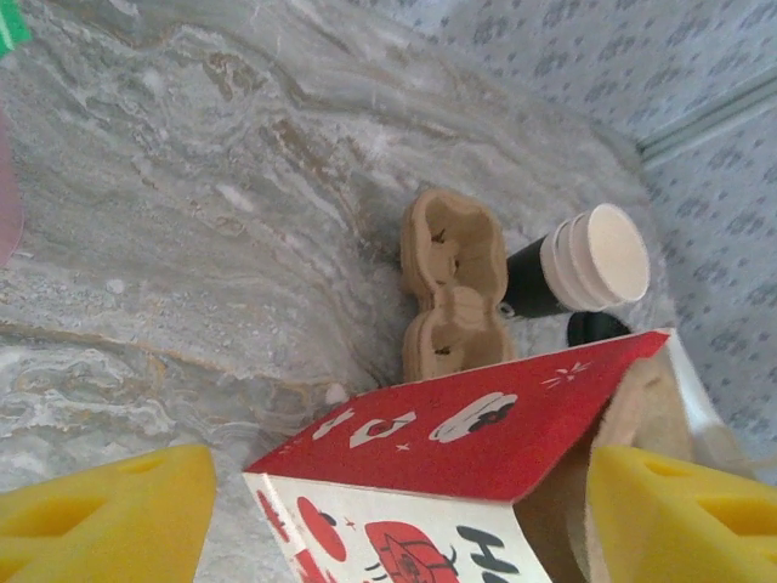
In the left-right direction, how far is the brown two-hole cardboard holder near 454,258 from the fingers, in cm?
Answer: right by 5.4 cm
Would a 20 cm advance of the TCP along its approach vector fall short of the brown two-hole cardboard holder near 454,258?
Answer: yep
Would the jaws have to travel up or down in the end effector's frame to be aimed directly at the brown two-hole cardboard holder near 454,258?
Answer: down
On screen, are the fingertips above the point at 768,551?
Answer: yep
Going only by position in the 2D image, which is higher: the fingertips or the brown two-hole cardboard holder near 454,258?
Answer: the brown two-hole cardboard holder near 454,258
